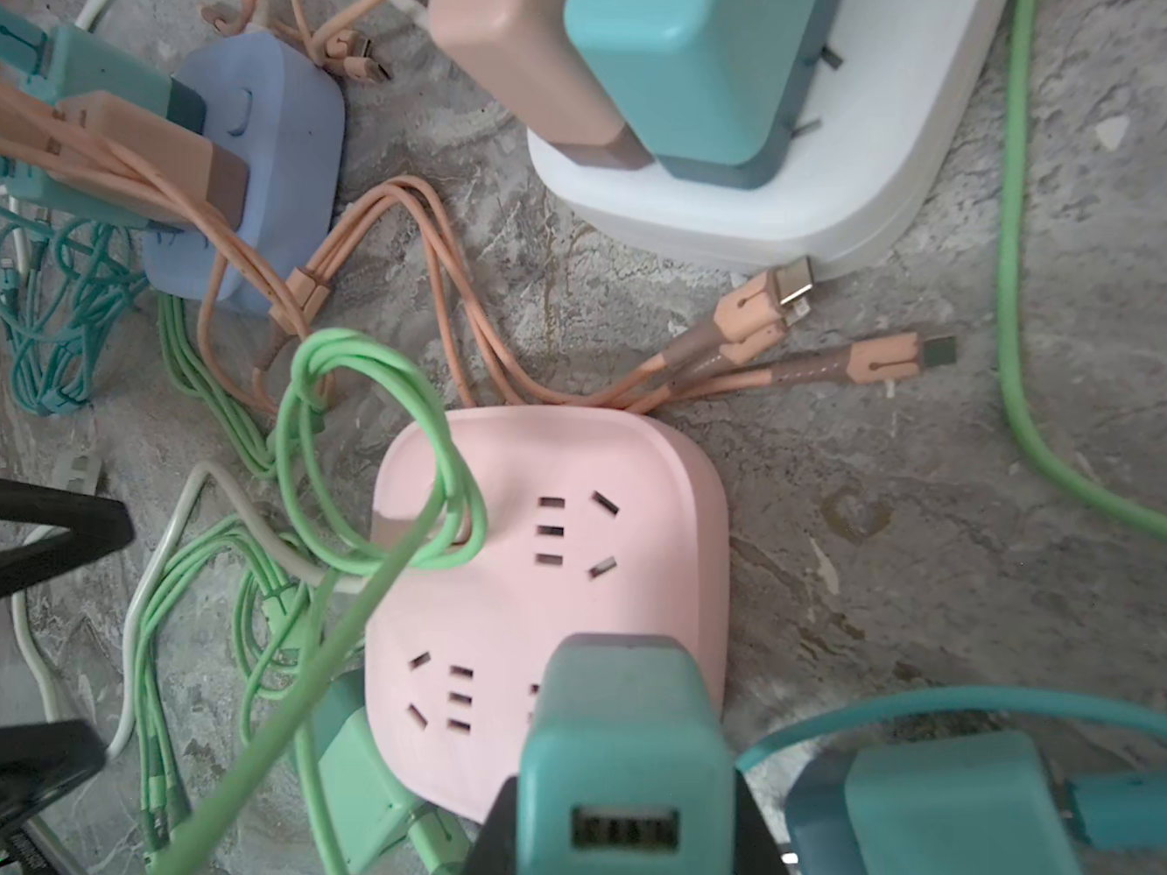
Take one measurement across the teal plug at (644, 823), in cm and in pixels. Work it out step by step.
Real size ≈ 2.5 cm
Edge pixels: (517, 821), (733, 825)
Size in the image = √((733 - 517)² + (825 - 821)²) = 216 px
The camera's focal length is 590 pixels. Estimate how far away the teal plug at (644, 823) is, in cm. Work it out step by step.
Distance from the camera = focal length × real size / size in the image = 590 × 2.5 / 216 = 6.8 cm
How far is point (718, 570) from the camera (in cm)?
13.5
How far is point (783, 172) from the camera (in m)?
0.115
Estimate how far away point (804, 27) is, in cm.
10.0
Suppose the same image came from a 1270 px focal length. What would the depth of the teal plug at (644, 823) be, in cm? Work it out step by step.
Distance from the camera = focal length × real size / size in the image = 1270 × 2.5 / 216 = 14.7 cm
